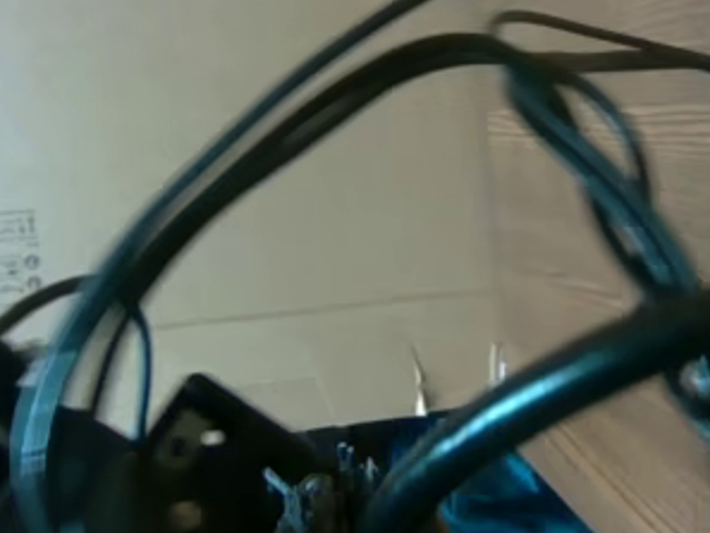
**Can you tell how far the surface at [319, 515] is from the camera?**
82 mm

**Roughly how far is the surface at [496, 27] from the surface at [180, 347] in the actual scene?**
530 mm

**Estimate the distance from the camera to the surface at [180, 347].**
958 mm

**Compute the depth of the surface at [479, 158] in camera coordinates.**
958 mm

**How far from the camera would you say the surface at [496, 27] is?**
848 mm

